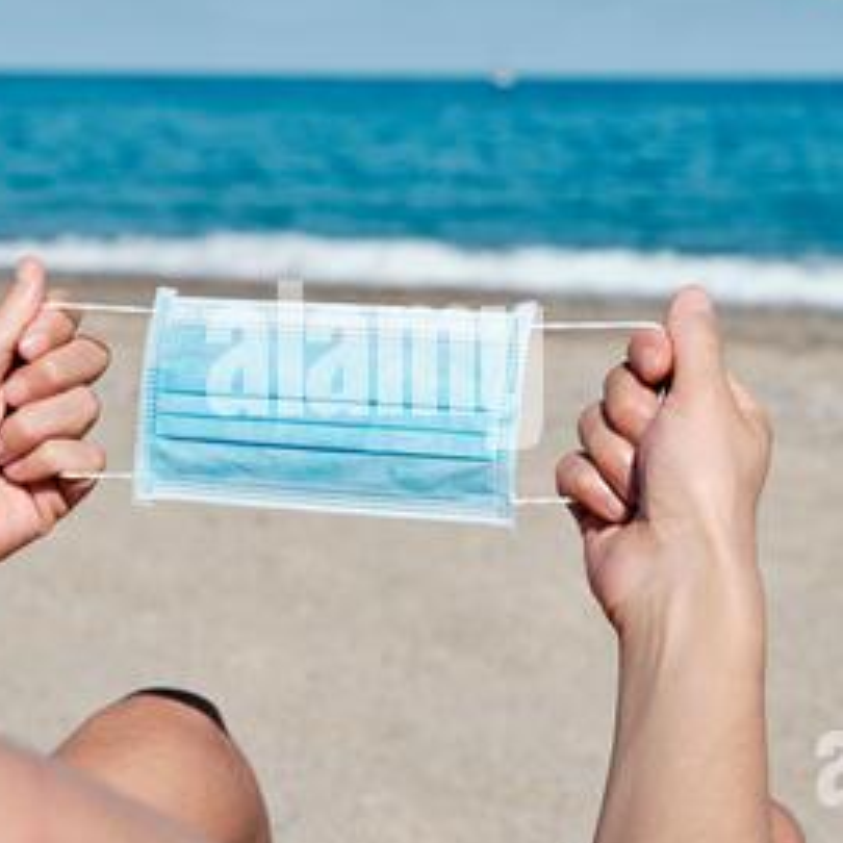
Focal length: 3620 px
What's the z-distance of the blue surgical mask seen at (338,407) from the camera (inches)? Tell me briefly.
Measured from the camera, the blue surgical mask seen at (338,407) is 62.2 in away.
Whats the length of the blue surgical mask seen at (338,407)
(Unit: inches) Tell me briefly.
The overall length of the blue surgical mask seen at (338,407) works out to 6.8 in.
